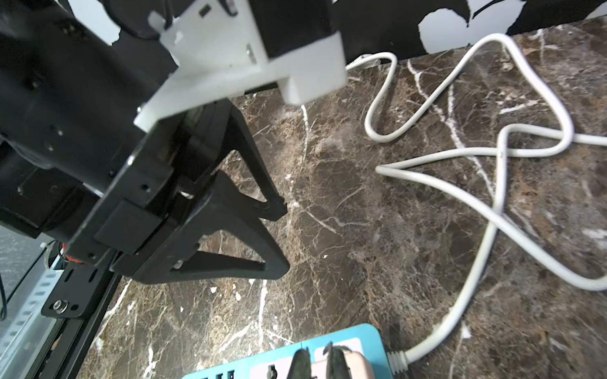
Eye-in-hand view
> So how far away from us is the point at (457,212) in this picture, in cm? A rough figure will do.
24 centimeters.
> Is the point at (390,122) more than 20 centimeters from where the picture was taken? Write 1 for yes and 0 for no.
1
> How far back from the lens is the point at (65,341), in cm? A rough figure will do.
29 centimeters.
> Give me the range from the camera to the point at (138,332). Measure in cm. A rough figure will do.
27 centimeters.
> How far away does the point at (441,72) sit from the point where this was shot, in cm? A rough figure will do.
36 centimeters.
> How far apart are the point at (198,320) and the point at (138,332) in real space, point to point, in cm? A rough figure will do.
7 centimeters.
